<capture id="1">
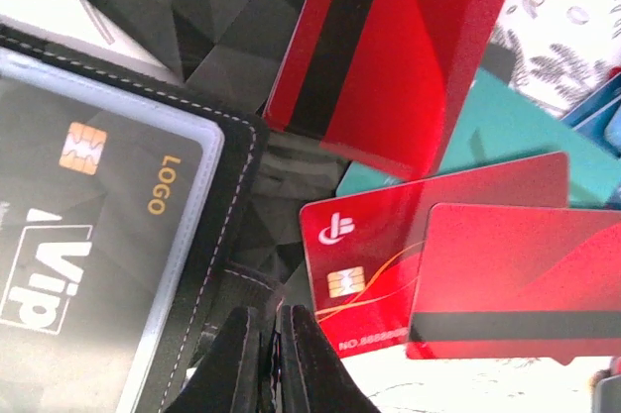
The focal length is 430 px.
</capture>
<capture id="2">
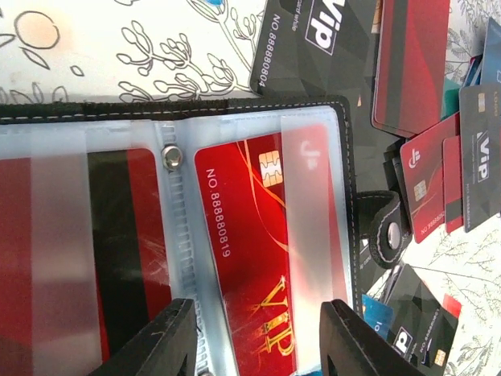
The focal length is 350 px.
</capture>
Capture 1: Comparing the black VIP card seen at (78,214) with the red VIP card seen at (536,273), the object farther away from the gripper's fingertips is the red VIP card.
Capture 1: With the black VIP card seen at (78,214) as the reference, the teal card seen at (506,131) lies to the right in the picture.
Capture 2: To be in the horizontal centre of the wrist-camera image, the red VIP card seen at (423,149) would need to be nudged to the left.
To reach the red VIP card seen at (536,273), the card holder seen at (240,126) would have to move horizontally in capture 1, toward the right.
